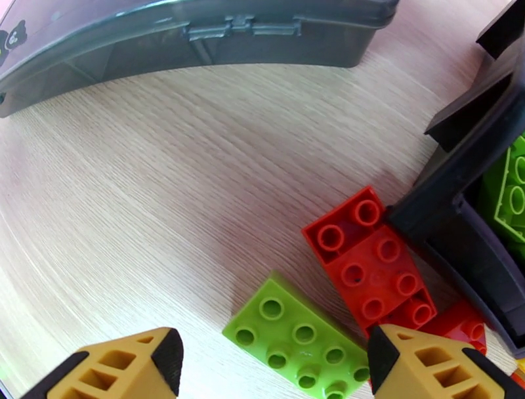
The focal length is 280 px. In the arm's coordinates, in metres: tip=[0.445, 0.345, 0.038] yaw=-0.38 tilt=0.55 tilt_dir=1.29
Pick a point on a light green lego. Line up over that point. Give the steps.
Light green lego: pixel (294, 335)
Going straight down, the gripper lands at: (277, 334)
Offset right in the picture ≈ 0.007 m
Offset up in the picture ≈ 0.002 m
Picture right, in the arm's axes = (cos(yaw), sin(yaw)) = (cos(-0.38), sin(-0.38)) = (0.929, -0.371)
Picture up, in the arm's axes = (-sin(yaw), cos(yaw)) = (0.371, 0.929)
Move = offset right × picture right + offset up × picture up = 0.007 × (0.929, -0.371) + 0.002 × (0.371, 0.929) = (0.007, -0.001) m
Goal = tip + move = (0.445, 0.345) + (0.007, -0.001) = (0.452, 0.344) m
Distance to move = √(0.007² + (-0.001)²) = 0.007 m
Lined up before moving (within 0.02 m)? 0.007 < 0.02, so yes
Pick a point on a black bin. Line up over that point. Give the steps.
Black bin: pixel (459, 216)
Going straight down, the gripper lands at: (277, 334)
Offset right in the picture ≈ 0.059 m
Offset up in the picture ≈ 0.044 m
Picture right, in the arm's axes = (cos(yaw), sin(yaw)) = (cos(-0.38), sin(-0.38)) = (0.929, -0.371)
Picture up, in the arm's axes = (-sin(yaw), cos(yaw)) = (0.371, 0.929)
Move = offset right × picture right + offset up × picture up = 0.059 × (0.929, -0.371) + 0.044 × (0.371, 0.929) = (0.071, 0.019) m
Goal = tip + move = (0.445, 0.345) + (0.071, 0.019) = (0.516, 0.364) m
Distance to move = √(0.071² + 0.019²) = 0.073 m
Lined up before moving (within 0.02 m)? 0.073 ≥ 0.02, so no
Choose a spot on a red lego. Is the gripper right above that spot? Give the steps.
Red lego: pixel (367, 263)
Going straight down, the gripper lands at: (277, 334)
Offset right in the picture ≈ 0.034 m
Offset up in the picture ≈ 0.029 m
Picture right, in the arm's axes = (cos(yaw), sin(yaw)) = (cos(-0.38), sin(-0.38)) = (0.929, -0.371)
Picture up, in the arm's axes = (-sin(yaw), cos(yaw)) = (0.371, 0.929)
Move = offset right × picture right + offset up × picture up = 0.034 × (0.929, -0.371) + 0.029 × (0.371, 0.929) = (0.042, 0.014) m
Goal = tip + move = (0.445, 0.345) + (0.042, 0.014) = (0.487, 0.359) m
Distance to move = √(0.042² + 0.014²) = 0.044 m
Lined up (within 0.02 m)? 0.044 ≥ 0.02, so no
